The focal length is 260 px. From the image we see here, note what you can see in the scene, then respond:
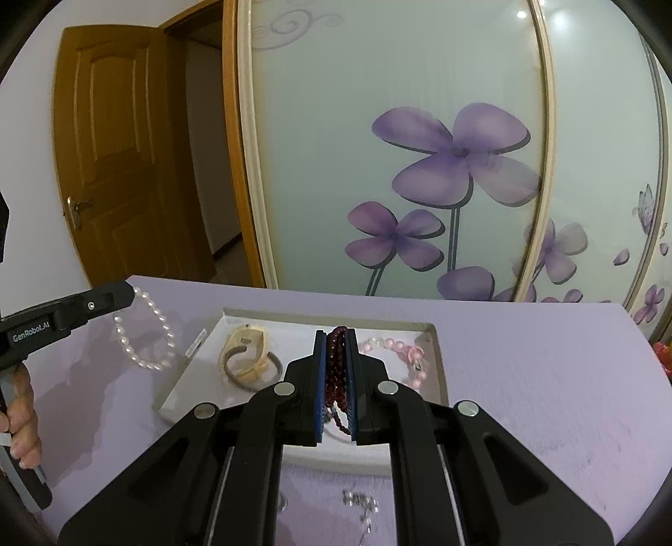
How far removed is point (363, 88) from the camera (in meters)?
0.51

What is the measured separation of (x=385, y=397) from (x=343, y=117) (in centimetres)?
63.8

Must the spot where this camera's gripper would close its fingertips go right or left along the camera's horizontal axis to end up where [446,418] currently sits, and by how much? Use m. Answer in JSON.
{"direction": "right", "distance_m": 0.035}

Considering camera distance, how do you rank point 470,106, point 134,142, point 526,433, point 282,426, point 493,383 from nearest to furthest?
1. point 282,426
2. point 526,433
3. point 493,383
4. point 470,106
5. point 134,142

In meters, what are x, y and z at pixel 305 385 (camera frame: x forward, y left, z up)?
(0.083, 0.010, -0.039)

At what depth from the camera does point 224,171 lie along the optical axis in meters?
2.13

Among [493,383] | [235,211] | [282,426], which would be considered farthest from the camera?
[235,211]

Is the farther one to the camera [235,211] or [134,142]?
[235,211]

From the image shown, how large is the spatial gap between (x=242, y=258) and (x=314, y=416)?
7.942 ft

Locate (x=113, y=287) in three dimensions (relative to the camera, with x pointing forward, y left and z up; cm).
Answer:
(12.9, 15.3, -1.0)

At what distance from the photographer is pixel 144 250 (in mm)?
1221

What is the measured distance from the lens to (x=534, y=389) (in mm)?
218

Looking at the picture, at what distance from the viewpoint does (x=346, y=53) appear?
46.2cm

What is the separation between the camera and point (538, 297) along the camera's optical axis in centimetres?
72.0

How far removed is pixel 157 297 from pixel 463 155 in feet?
2.51

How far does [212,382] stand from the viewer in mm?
266

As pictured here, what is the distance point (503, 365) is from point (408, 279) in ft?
1.65

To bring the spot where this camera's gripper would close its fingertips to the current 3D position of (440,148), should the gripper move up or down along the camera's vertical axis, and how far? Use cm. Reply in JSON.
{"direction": "up", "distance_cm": 34.3}

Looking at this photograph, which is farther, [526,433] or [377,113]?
[377,113]

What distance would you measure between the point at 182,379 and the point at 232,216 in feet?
7.81

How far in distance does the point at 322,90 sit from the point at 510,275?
29.68 inches

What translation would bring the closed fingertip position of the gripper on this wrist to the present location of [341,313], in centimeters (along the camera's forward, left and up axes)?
(24.9, -0.8, -2.3)

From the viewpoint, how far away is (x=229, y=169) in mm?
2218

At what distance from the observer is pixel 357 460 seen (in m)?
0.19

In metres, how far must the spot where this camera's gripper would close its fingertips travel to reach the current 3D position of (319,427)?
0.06

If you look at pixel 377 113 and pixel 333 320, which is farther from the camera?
pixel 377 113

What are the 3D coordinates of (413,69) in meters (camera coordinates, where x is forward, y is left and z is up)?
(0.455, -0.187, 0.484)
